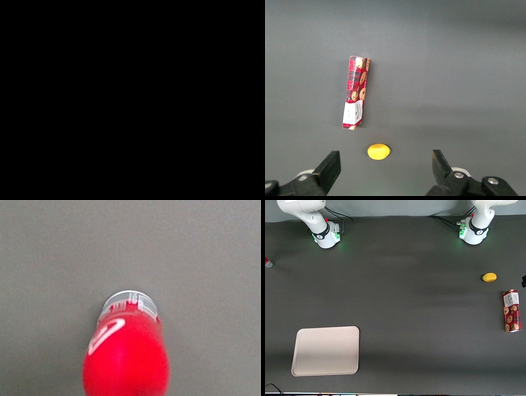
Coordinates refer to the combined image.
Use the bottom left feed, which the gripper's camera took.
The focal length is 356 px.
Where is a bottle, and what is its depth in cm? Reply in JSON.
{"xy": [124, 385], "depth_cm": 16.0}
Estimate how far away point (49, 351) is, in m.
0.326
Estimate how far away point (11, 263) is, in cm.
31.1
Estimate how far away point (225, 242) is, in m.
0.309
